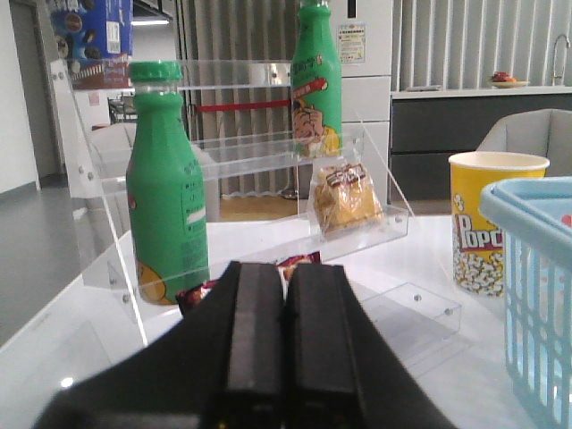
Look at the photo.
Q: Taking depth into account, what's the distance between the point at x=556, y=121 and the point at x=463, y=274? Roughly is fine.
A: around 129 cm
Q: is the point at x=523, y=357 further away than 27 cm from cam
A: yes
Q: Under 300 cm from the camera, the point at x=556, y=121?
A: yes
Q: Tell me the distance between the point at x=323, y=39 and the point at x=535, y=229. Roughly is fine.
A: around 34 cm
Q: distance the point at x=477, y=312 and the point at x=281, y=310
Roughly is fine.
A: around 54 cm
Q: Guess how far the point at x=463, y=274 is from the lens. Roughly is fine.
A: around 61 cm
